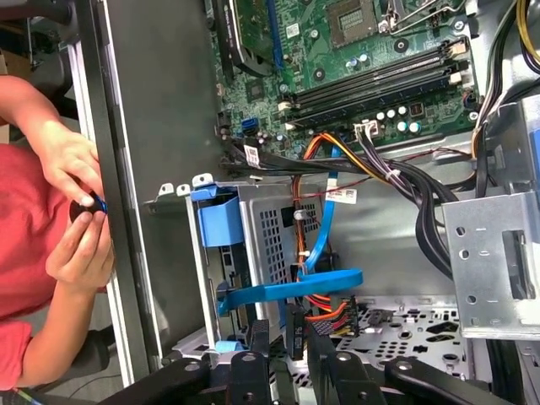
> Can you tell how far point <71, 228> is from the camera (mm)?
459 mm
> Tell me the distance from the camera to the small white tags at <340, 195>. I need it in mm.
274 mm
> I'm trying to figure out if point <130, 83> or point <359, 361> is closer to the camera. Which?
point <359, 361>
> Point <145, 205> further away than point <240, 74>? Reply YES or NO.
NO
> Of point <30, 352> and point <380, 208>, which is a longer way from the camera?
point <30, 352>
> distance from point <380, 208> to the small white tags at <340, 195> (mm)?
67 mm
